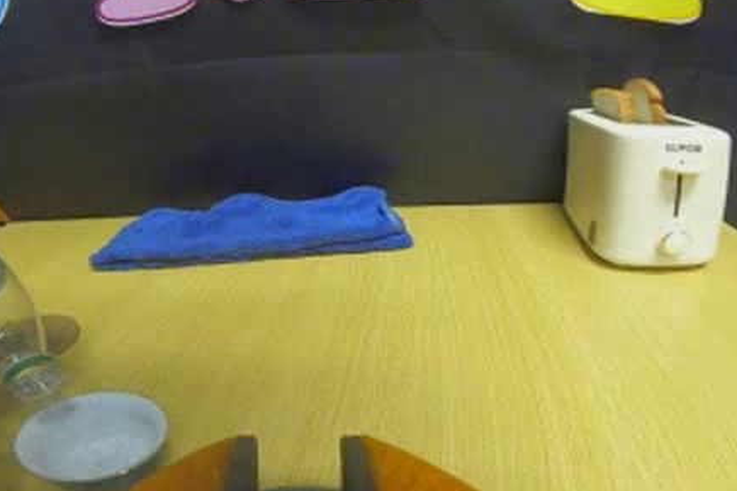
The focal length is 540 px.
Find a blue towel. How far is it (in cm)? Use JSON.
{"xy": [258, 228], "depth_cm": 59.8}
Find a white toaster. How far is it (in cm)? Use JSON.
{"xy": [642, 169], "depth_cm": 38.8}
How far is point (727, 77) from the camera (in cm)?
48.0
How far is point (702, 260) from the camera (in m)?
0.415
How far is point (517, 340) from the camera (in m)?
0.371
